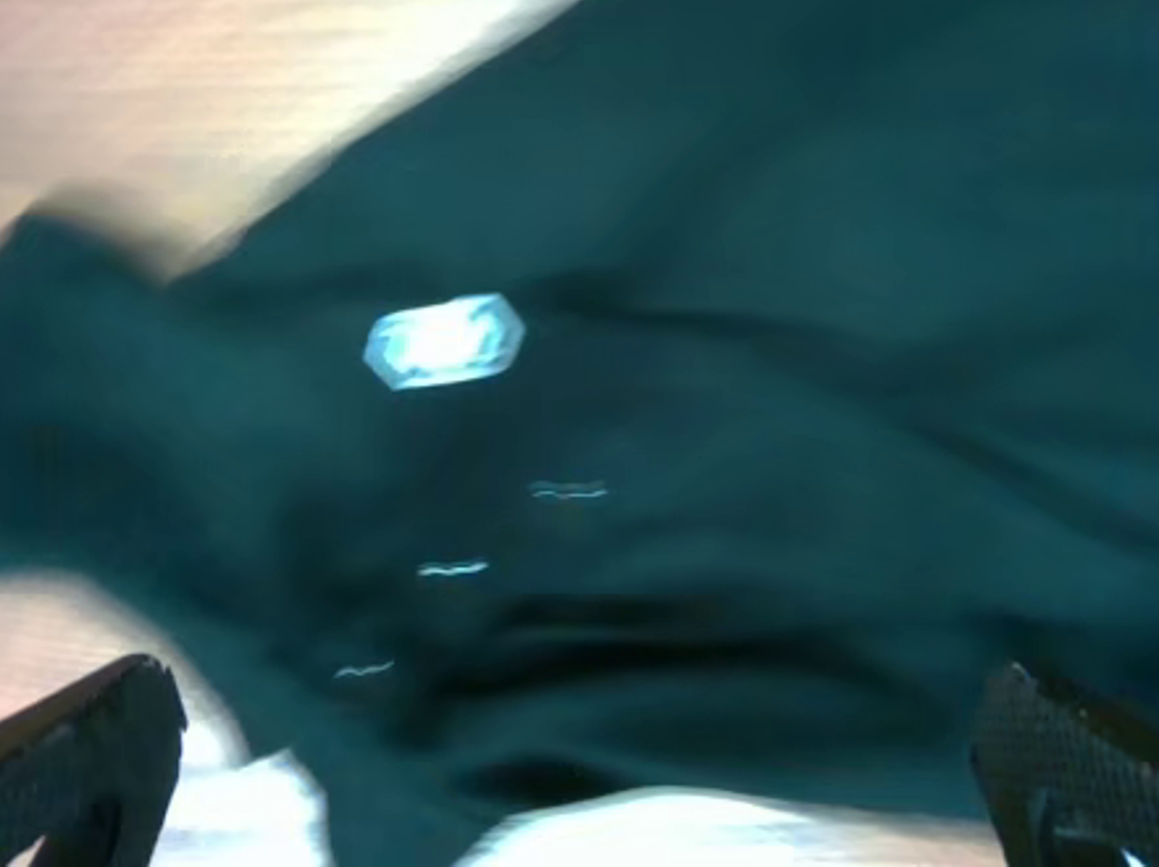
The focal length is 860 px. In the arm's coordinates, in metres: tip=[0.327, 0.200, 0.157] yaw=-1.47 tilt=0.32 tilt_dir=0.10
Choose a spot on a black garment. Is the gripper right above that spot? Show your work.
Black garment: at (931, 200)
Spot straight below the gripper: (577, 453)
Gap right in the image ≈ 0.102 m
Gap up in the image ≈ 0.075 m
Image right, in the arm's axes = (cos(yaw), sin(yaw)) = (cos(-1.47), sin(-1.47)) = (0.101, -0.995)
Image up, in the arm's axes = (-sin(yaw), cos(yaw)) = (0.995, 0.101)
Move = gap right × image right + gap up × image up = 0.102 × (0.101, -0.995) + 0.075 × (0.995, 0.101) = (0.085, -0.094) m
New position = tip + move = (0.327, 0.200) + (0.085, -0.094) = (0.412, 0.106) m
Length of the move = √(0.085² + (-0.094)²) = 0.127 m
Lined up (within 0.02 m)? 0.127 ≥ 0.02, so no
